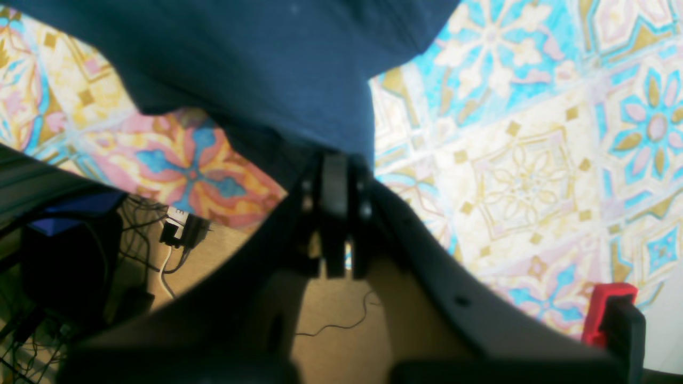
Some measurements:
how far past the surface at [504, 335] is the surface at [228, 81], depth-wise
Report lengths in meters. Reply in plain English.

0.090 m.

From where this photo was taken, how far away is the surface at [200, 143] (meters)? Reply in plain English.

About 0.162 m.

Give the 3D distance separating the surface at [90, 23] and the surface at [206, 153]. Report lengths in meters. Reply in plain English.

Just about 0.078 m.

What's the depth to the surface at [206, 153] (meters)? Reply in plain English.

0.164 m.

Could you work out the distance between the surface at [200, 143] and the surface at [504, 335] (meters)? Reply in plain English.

Looks like 0.163 m.

